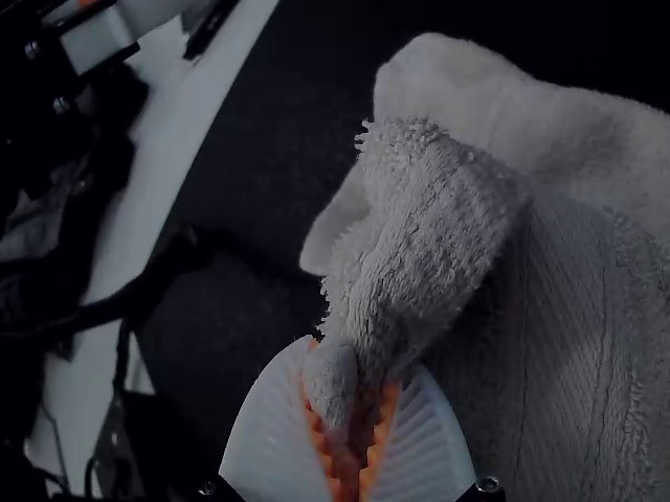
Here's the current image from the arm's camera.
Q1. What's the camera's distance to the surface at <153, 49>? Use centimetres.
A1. 73.6 centimetres

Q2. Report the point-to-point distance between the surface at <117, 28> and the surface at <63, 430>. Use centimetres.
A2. 69.5 centimetres

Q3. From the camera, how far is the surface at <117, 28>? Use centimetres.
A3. 14.1 centimetres

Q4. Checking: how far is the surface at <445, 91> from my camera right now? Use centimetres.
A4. 22.5 centimetres

